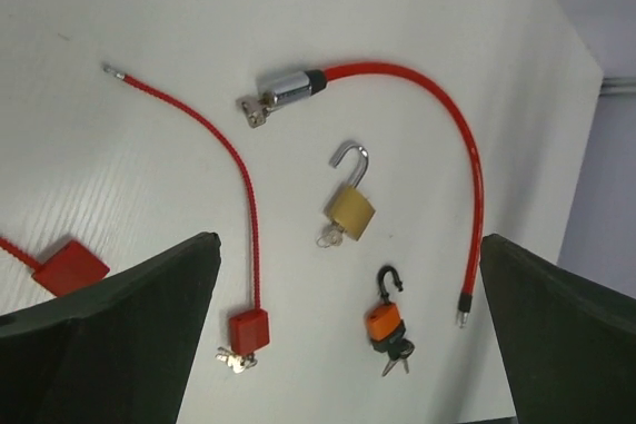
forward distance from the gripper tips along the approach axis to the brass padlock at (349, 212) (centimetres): 18.5
